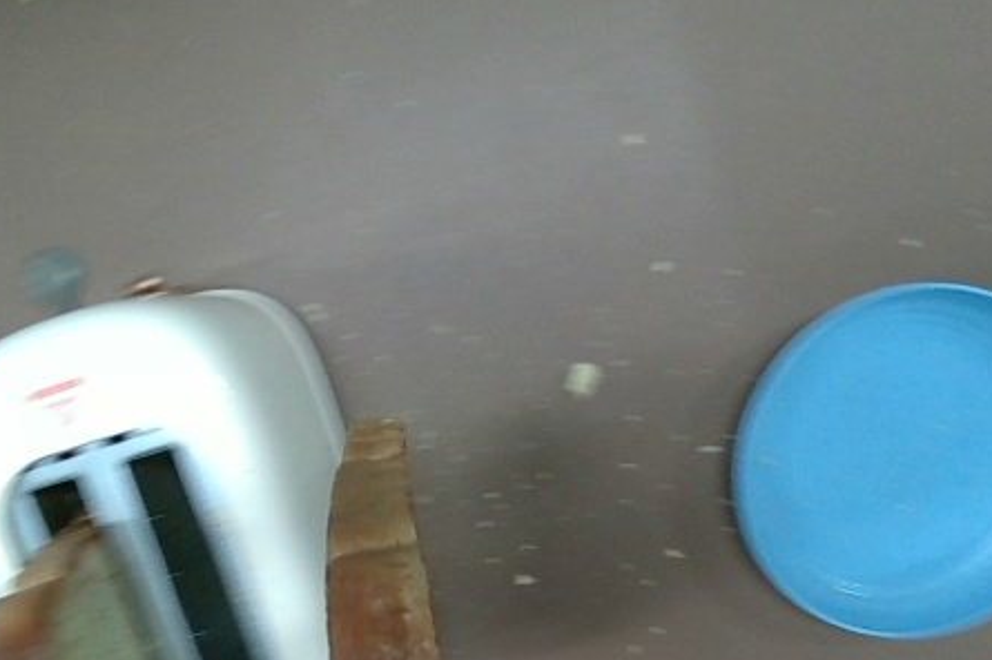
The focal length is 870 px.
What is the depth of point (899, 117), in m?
0.462
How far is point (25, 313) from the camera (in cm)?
48.6
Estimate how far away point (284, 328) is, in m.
0.466
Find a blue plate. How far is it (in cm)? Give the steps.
Pixel: (921, 455)
Edge pixels: (920, 284), (920, 636)
Span in the image = 636 - 284 = 352 px
Real span ≈ 19.9 cm
Distance = focal length * real span / span in the image = 870 * 19.9 / 352 = 49.2 cm
